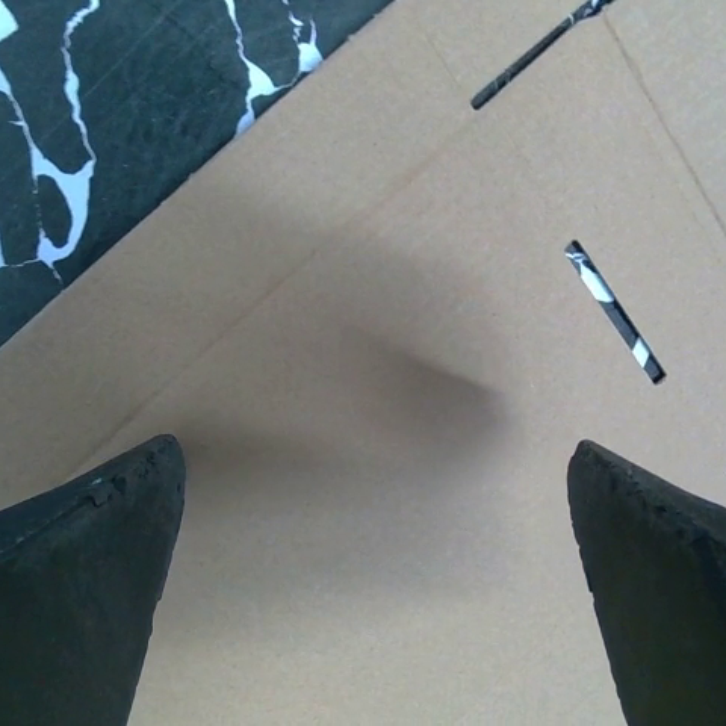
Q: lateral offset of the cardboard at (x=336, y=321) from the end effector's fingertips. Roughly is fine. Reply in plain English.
I need to move sideways to line up with the cardboard at (x=336, y=321), and the move is 1cm left.
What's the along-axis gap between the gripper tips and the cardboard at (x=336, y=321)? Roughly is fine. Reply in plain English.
Projected onto the approach axis, the distance from the fingertips to the cardboard at (x=336, y=321) comes to 3cm.
